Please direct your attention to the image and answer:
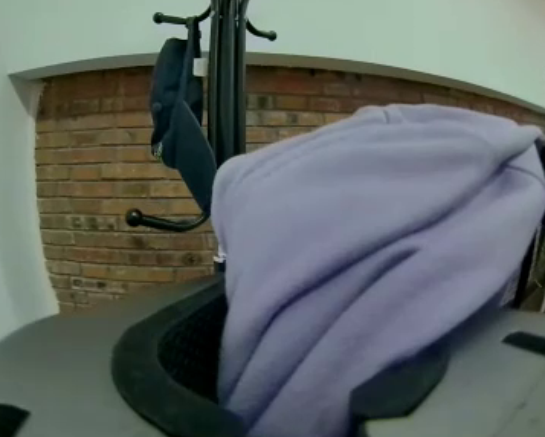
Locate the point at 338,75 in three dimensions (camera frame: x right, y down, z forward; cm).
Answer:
(24.5, -50.9, 71.1)

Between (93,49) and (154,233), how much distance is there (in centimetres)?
59.9

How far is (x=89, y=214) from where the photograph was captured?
26.83 inches

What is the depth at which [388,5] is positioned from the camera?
0.533 m

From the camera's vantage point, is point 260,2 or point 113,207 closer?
point 260,2

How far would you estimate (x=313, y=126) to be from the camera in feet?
2.427

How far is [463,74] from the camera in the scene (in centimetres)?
64.2

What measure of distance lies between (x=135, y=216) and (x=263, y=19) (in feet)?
2.066

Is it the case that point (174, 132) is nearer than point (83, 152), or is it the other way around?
point (174, 132)

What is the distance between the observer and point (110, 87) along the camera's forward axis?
1.956 ft

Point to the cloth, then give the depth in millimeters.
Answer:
(373, 249), 77 millimeters

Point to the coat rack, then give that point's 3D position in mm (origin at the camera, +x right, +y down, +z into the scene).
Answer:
[228, 5], at (-68, -310, 245)

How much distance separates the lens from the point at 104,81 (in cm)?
58.6

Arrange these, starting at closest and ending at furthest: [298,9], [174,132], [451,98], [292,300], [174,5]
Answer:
[292,300] < [174,132] < [174,5] < [298,9] < [451,98]

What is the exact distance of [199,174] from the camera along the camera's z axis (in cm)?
28.3

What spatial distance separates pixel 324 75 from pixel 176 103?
25.70 inches

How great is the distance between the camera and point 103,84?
1.930 feet

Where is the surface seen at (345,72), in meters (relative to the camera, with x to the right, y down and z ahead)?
(0.277, -0.526, 0.713)

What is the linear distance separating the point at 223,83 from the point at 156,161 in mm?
505
